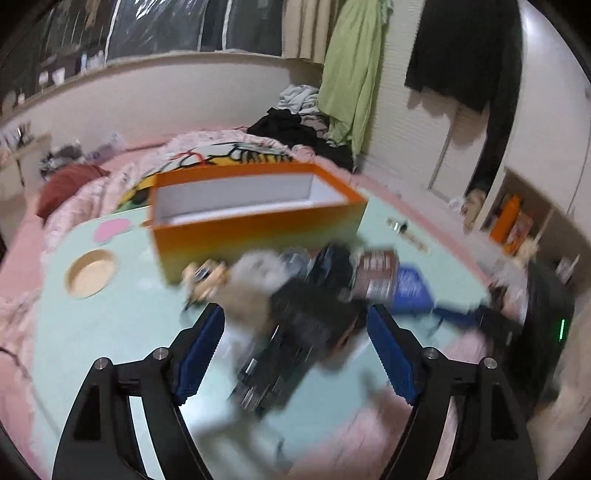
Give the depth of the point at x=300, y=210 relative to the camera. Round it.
~21 centimetres.
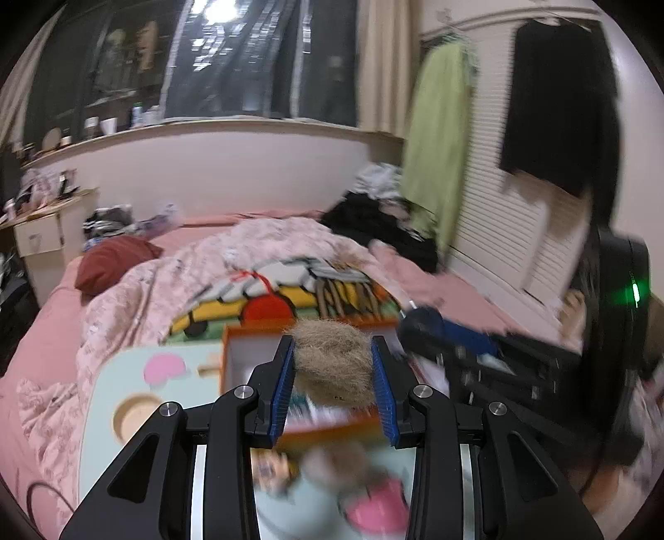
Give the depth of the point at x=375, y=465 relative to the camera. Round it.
~19 centimetres.
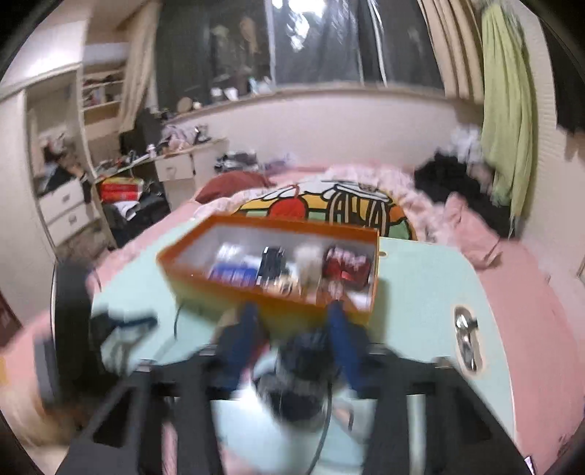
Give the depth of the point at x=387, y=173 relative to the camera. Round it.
~89 centimetres.
